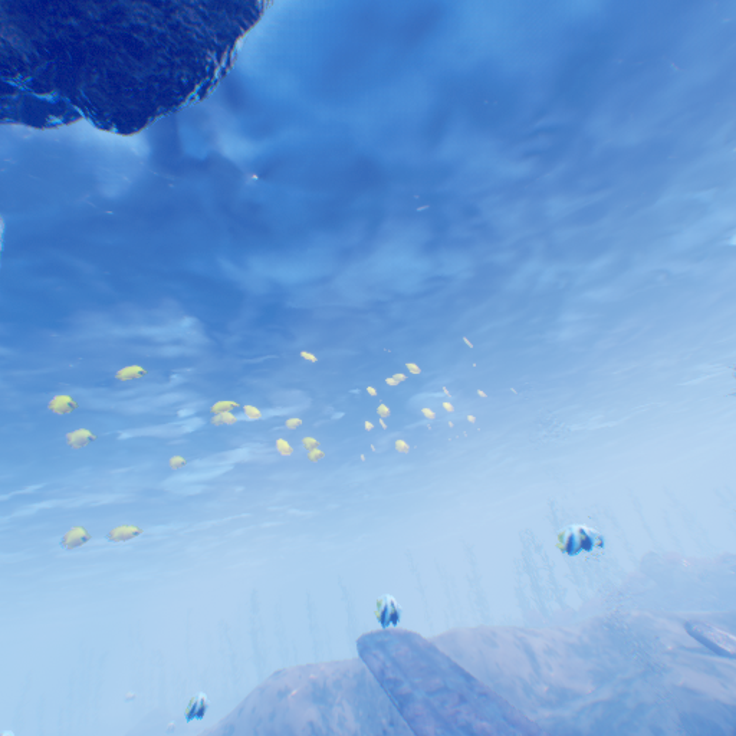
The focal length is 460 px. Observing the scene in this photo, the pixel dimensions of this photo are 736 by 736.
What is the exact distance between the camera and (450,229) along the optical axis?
12.4m

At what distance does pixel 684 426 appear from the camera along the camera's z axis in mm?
44053

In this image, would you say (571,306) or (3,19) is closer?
(3,19)

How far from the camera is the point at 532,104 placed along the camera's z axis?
9700mm

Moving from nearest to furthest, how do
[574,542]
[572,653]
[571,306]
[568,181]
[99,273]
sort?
[574,542], [99,273], [568,181], [572,653], [571,306]

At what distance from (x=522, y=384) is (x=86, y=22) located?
22849 mm

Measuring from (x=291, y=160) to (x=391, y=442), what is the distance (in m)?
20.2

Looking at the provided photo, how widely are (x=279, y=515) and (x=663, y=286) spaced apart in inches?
1223

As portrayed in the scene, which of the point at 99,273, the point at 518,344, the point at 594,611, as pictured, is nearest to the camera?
the point at 99,273

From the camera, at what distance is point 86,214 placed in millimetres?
9357

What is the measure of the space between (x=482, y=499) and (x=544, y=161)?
49658 mm

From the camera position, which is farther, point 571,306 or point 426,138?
point 571,306

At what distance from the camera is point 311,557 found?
217 ft

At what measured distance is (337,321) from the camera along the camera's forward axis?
1490cm

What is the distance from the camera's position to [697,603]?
21.4 m

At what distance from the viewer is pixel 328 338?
15688mm

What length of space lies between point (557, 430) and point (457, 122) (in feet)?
95.2

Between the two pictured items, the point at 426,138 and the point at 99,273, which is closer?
the point at 426,138

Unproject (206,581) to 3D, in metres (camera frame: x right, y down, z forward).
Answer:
(-22.72, 30.03, 63.42)

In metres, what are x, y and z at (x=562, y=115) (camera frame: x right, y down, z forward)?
(4.19, -5.42, 10.13)

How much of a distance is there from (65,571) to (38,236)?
39.0 metres

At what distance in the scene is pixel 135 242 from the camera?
404 inches

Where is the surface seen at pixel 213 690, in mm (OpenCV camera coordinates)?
(-16037, 33502, 46633)
